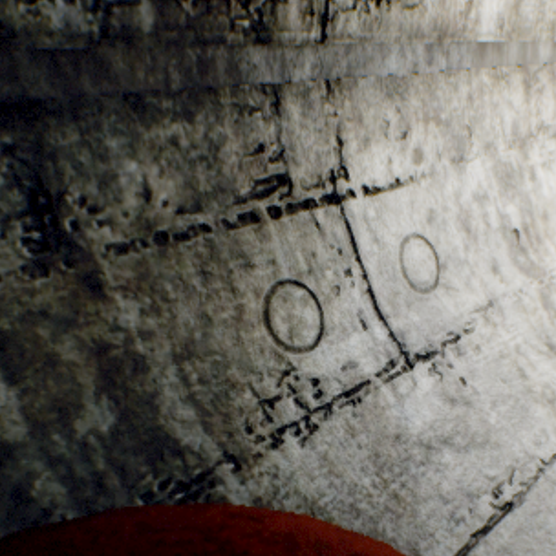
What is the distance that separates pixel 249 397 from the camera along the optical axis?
2.81 feet

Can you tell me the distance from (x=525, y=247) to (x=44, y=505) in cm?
117

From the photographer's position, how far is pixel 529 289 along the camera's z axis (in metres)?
1.32

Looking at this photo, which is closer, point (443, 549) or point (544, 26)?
point (443, 549)

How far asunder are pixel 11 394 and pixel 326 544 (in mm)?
404

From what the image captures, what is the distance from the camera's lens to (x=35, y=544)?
48 centimetres

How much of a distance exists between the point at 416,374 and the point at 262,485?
1.24 ft

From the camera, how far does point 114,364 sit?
2.54 feet

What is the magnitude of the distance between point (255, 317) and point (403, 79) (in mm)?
574

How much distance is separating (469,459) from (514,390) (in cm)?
23

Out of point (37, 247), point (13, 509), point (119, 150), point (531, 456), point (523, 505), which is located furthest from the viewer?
point (531, 456)

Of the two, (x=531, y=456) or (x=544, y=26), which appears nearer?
(x=531, y=456)

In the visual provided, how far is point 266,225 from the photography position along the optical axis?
96 cm

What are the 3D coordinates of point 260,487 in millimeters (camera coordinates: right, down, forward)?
(-24, 295, 792)

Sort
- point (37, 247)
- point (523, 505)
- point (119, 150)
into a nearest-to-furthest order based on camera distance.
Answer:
point (37, 247) → point (119, 150) → point (523, 505)

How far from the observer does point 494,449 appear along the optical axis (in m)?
1.00

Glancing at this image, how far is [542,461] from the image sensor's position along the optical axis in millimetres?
1015

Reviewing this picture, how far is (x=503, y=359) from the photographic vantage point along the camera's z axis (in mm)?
1160

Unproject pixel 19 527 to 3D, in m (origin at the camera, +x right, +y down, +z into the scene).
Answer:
(-0.28, 0.28, 0.65)

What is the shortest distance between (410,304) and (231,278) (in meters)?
0.38

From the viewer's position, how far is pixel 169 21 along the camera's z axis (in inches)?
34.0

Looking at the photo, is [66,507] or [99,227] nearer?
[66,507]

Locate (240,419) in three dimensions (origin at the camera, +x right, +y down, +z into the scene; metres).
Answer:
(-0.05, 0.21, 0.83)
